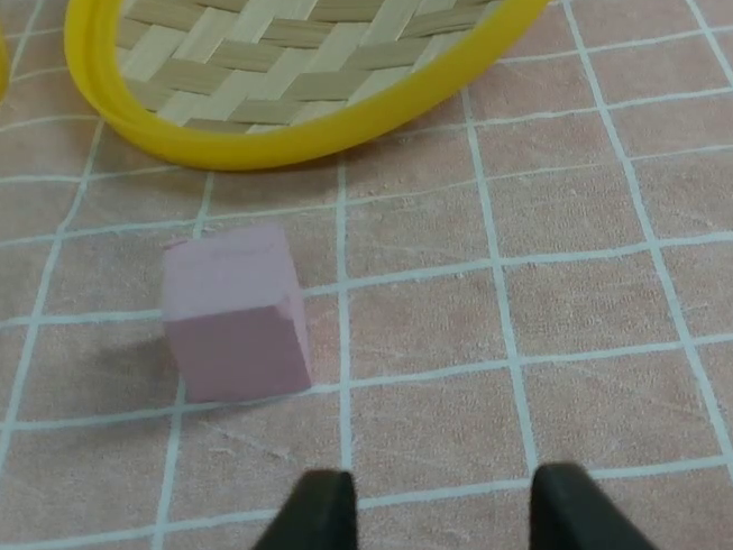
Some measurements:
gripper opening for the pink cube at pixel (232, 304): 0.037 m
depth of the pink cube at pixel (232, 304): 0.268 m
